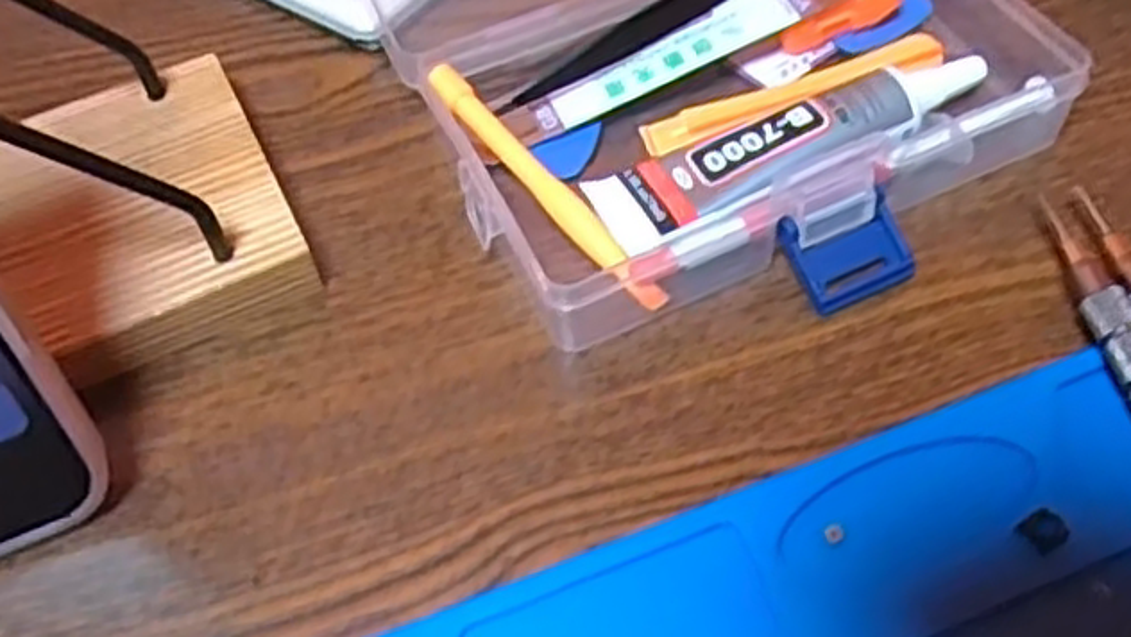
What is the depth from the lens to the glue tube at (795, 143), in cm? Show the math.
Opposite edges: (601, 221), (984, 78)
Real span across the line of sight ≈ 10.0 cm
Apparent span = √((984 − 601)² + (221 − 78)²) = 409 px
Focal length ≈ 1140 px
Depth = focal length × real span / apparent span = 1140 × 10.0 / 409 = 27.9 cm
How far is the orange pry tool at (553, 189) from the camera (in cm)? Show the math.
Opposite edges: (434, 66), (659, 308)
Real span across the line of sight ≈ 8.0 cm
Apparent span = √((659 − 434)² + (308 − 66)²) = 330 px
Depth = focal length × real span / apparent span = 1140 × 8.0 / 330 = 27.6 cm
